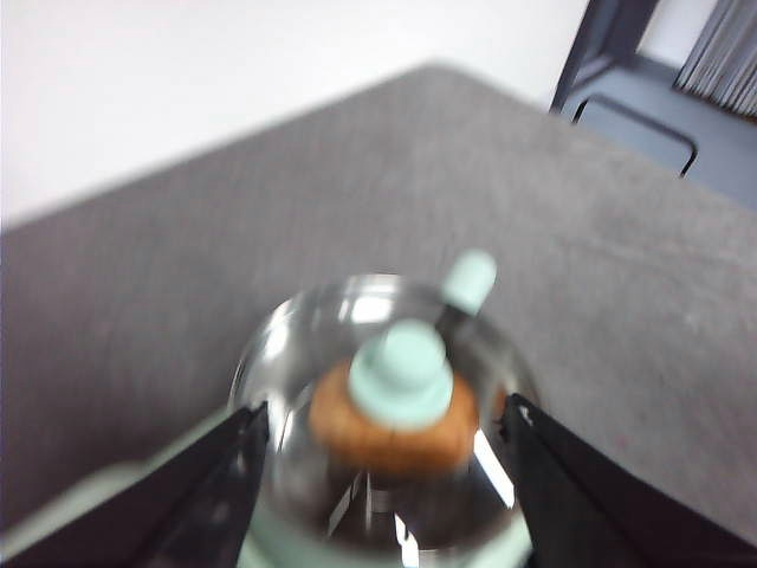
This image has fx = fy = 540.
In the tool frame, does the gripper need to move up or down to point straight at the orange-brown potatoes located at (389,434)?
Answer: down
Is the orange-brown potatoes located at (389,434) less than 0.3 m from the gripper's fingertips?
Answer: yes
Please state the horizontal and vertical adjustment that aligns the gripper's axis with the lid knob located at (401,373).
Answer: right: 0.005 m, down: 0.045 m
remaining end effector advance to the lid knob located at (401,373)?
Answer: about 0.098 m
